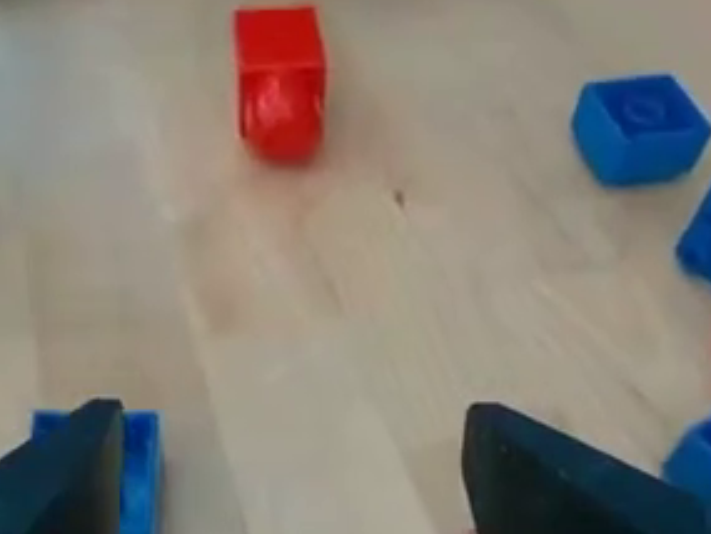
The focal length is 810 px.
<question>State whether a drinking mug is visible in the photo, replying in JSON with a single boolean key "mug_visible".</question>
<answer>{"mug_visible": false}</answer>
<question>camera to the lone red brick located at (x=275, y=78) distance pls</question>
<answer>28.2 centimeters.</answer>
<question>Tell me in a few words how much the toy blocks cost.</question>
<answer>Can't tell from the photo.</answer>
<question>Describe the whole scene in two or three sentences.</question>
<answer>Several small plastic blocks, blue ones and a red one, are spread out on a pale wooden surface. Two dark gripper fingers reach in from the bottom of the view, and some of the blue pieces are cut off by the edges of the photo.</answer>
